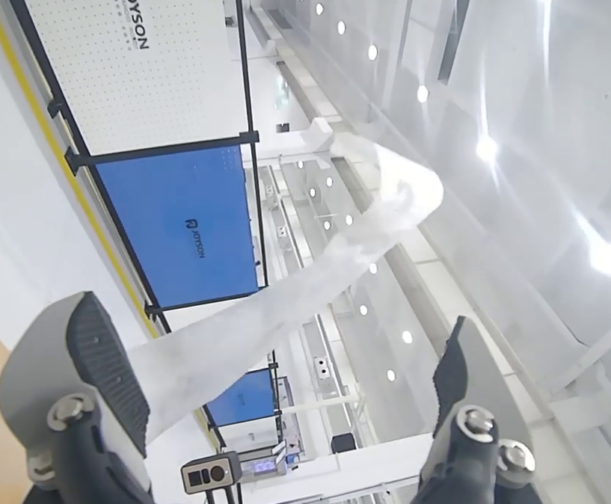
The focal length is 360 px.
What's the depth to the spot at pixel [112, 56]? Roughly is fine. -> 1.93 meters
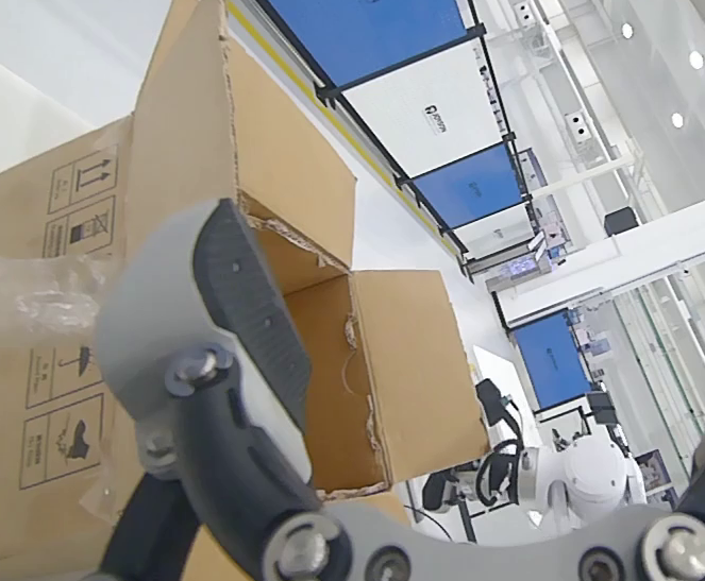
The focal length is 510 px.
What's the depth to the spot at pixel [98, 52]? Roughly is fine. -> 1.58 meters
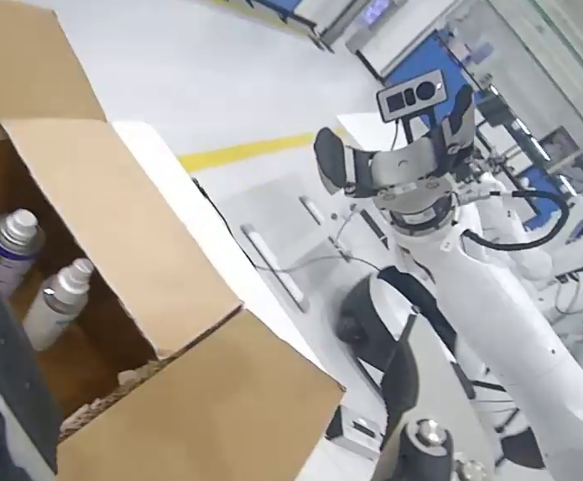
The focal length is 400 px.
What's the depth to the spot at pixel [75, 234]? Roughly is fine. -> 0.29 meters
